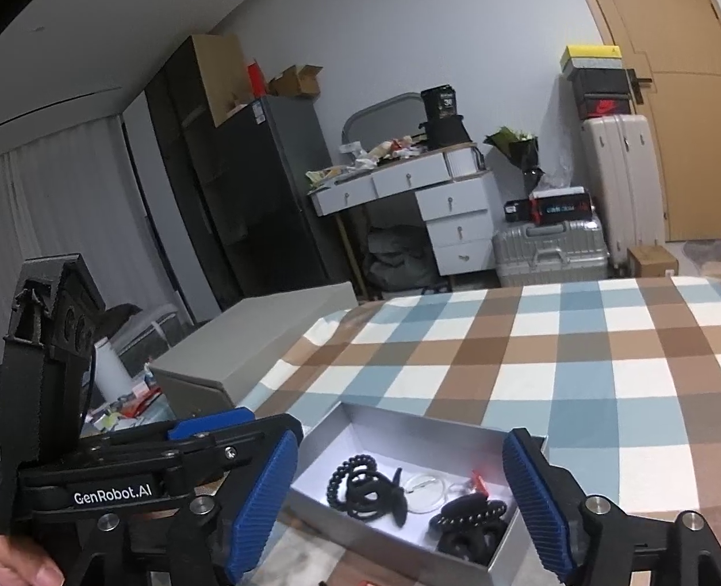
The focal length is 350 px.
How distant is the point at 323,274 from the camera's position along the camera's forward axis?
2143mm

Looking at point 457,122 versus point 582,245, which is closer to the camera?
point 582,245

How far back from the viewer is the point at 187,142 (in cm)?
232.9

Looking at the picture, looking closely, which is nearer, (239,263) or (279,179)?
(279,179)

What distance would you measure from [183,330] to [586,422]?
6.104 feet

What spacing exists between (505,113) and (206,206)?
215.2cm

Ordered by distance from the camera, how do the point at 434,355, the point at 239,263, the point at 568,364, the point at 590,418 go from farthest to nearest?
the point at 239,263 > the point at 434,355 > the point at 568,364 > the point at 590,418

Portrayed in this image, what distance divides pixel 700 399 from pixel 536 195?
1205 mm

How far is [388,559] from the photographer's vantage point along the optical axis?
0.177 metres

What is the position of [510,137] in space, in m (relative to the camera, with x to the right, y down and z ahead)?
(0.707, -0.793, 1.527)

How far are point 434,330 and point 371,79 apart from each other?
2.032 metres

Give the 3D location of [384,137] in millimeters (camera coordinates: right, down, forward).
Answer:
(123, -956, 2029)

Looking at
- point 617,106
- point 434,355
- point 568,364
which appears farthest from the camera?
point 617,106

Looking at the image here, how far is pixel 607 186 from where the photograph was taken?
1.181 m

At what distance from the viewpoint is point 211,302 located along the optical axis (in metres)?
2.925

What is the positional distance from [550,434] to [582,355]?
0.125 m

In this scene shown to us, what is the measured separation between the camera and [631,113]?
108.0 cm

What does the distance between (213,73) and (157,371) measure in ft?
7.646

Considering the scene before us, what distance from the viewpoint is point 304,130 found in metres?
2.110

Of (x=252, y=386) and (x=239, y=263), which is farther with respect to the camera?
(x=239, y=263)

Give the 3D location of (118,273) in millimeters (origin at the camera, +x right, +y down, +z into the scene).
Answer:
(-2272, -260, 2755)

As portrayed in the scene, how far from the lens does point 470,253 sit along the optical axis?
1690 mm

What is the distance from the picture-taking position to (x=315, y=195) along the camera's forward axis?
2.019m
